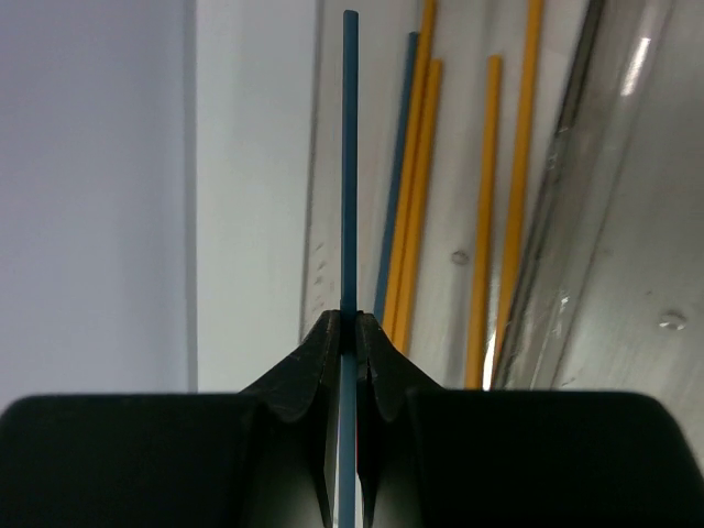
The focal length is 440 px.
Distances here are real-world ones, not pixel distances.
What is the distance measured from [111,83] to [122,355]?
19.4 cm

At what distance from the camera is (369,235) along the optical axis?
8.43 inches

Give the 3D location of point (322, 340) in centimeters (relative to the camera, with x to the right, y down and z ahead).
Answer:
(-0.7, 2.0, 11.4)

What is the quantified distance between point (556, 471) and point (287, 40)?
0.23 m

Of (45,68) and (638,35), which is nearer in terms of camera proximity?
(638,35)

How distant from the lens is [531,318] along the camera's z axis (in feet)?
0.57

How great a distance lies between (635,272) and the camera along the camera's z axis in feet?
0.50

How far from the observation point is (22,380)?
0.28 meters

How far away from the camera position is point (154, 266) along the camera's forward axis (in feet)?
1.07

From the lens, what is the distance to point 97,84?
0.26 meters

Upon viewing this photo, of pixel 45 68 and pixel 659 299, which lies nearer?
pixel 659 299

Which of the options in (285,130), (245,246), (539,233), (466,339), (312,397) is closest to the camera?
(312,397)

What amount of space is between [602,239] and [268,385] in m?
0.13

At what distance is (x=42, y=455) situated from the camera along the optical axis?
3.1cm

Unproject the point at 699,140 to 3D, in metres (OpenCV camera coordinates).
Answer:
(0.110, -0.038, 0.135)

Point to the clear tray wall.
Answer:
(572, 220)

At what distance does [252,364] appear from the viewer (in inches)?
11.71

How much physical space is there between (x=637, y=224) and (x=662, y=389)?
61 mm

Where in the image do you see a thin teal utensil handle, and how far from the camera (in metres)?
[350,165], 0.141 metres
